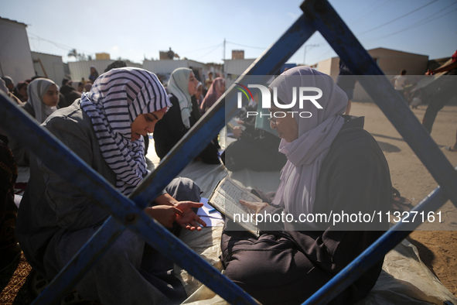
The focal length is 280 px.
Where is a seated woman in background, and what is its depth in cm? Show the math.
Position in the image: (181, 117)
Opposite edges: (178, 68), (198, 158)
Apparent size = sqrt((198 - 178)^2 + (158 - 68)^2) = 92 px
True size: about 69.7 cm
Distance from the camera = focal length * true size / apparent size = 280 * 69.7 / 92 = 212.1 cm
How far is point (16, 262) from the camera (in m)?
1.105
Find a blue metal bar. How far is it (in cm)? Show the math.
Position in the image: (274, 55)
Opposite edges: (47, 299), (302, 20)
Apparent size = sqrt((302 - 47)^2 + (299 - 20)^2) = 378 px
True size: about 67.7 cm
Distance from the camera = focal length * true size / apparent size = 280 * 67.7 / 378 = 50.1 cm
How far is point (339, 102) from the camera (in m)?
0.947
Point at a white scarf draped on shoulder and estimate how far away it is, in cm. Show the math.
Position in the image: (308, 138)
Opposite edges: (296, 217), (316, 71)
Apparent size = sqrt((316 - 296)^2 + (217 - 71)^2) = 147 px
True size: about 49.8 cm
Distance from the camera = focal length * true size / apparent size = 280 * 49.8 / 147 = 94.9 cm
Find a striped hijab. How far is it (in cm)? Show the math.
Position in the image: (119, 118)
Opposite edges: (122, 191), (125, 67)
Apparent size = sqrt((125 - 122)^2 + (191 - 67)^2) = 124 px
True size: about 43.2 cm
Distance from the camera = focal length * true size / apparent size = 280 * 43.2 / 124 = 97.5 cm
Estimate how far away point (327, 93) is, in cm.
94.2
